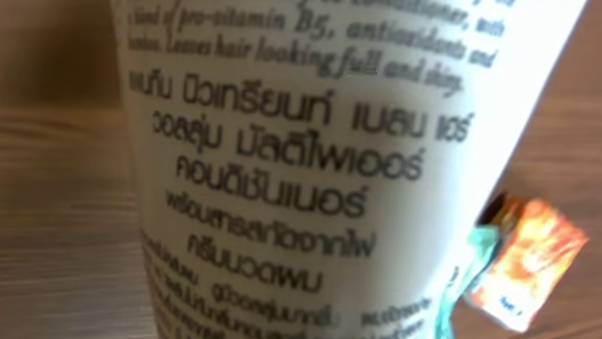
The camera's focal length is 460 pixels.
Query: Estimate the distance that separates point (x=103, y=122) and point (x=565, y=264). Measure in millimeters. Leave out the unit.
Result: 298
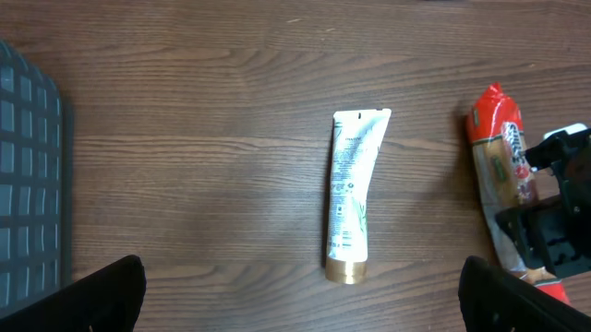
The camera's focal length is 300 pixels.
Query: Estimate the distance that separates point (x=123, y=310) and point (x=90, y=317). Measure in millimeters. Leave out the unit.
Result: 13
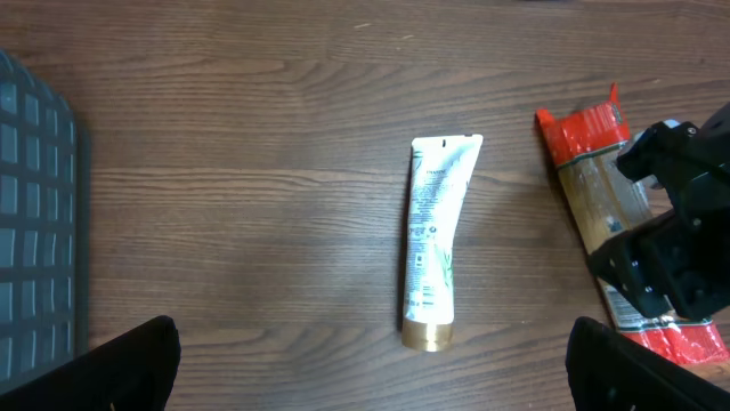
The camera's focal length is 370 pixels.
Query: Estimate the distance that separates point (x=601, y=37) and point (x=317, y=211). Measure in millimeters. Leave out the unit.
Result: 400
